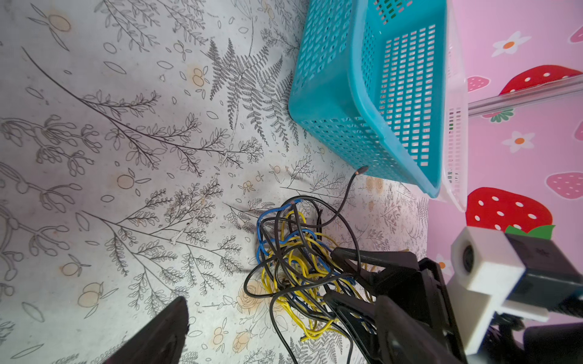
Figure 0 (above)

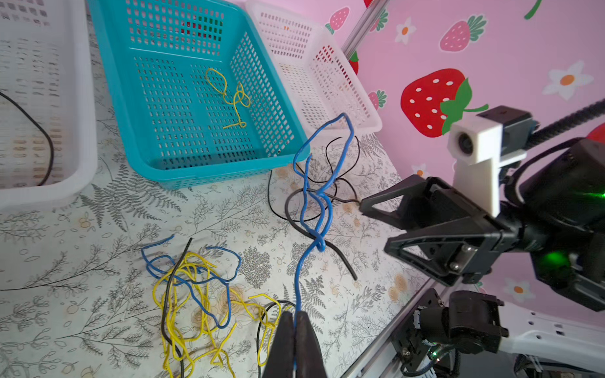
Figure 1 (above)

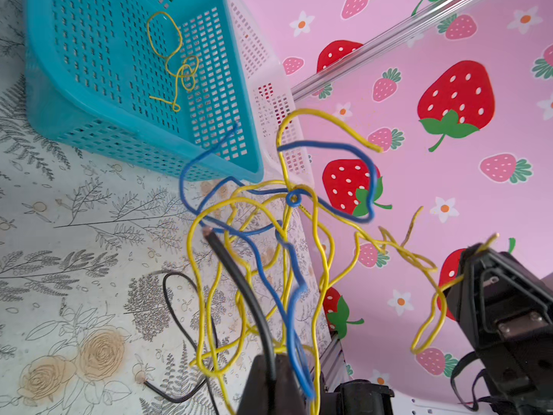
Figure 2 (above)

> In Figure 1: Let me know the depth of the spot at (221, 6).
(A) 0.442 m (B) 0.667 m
A
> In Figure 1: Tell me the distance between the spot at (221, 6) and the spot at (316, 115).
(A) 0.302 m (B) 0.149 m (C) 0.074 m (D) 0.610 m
A
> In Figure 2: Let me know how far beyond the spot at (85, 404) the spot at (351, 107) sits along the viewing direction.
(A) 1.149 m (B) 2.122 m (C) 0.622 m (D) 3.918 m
C
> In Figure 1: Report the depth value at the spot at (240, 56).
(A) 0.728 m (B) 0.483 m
B
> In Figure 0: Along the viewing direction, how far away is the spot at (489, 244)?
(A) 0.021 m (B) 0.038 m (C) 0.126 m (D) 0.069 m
C
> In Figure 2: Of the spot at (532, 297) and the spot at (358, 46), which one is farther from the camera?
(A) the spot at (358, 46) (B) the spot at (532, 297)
A
